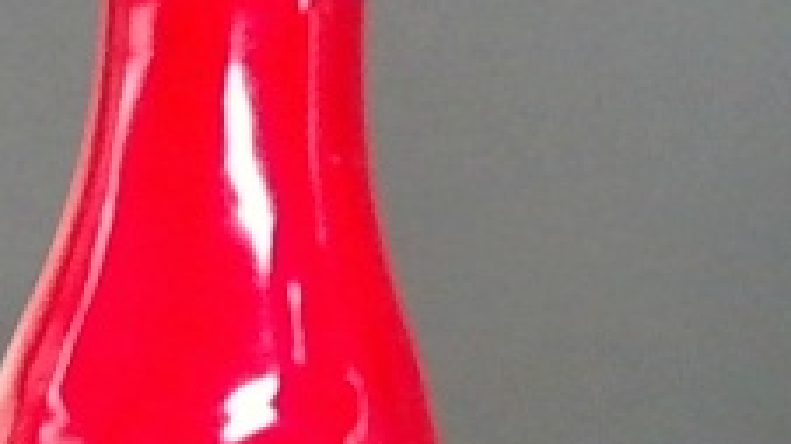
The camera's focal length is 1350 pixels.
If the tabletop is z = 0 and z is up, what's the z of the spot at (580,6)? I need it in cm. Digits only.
0.0

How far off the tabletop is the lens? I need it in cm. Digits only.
48.5

